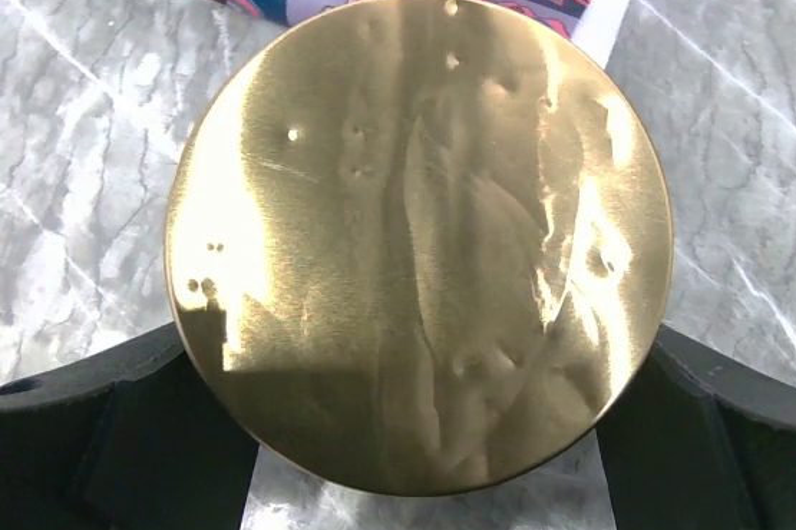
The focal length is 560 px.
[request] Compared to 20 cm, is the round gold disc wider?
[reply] nope
